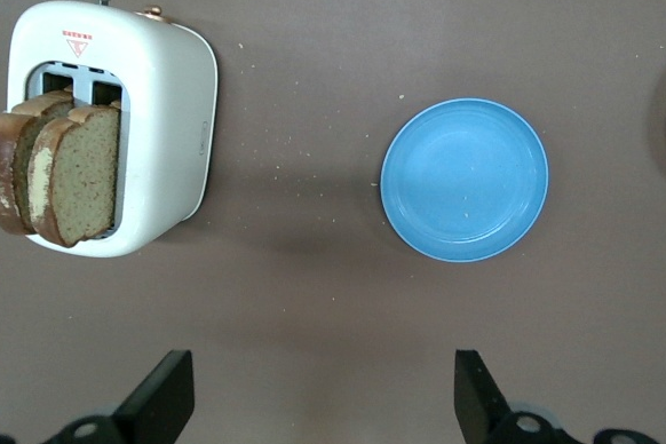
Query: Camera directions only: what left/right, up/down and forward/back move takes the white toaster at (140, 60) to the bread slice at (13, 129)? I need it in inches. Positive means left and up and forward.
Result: [2.7, -2.5, -1.9]
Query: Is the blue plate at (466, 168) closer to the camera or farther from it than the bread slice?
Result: farther
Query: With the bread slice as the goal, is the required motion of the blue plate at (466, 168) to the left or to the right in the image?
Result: left
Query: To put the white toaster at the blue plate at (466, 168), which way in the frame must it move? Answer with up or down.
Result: down
